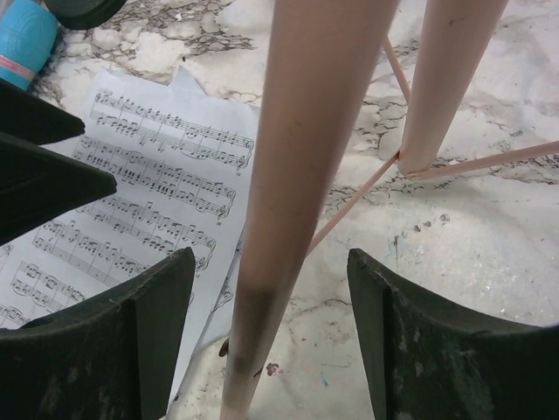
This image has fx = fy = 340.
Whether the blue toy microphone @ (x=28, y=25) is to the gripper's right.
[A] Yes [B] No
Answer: B
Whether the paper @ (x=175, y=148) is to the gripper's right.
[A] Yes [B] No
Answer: B
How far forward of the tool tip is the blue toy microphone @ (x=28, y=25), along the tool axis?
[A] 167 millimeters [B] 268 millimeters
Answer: B
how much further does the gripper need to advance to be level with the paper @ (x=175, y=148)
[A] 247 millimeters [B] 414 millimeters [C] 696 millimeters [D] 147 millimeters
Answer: D
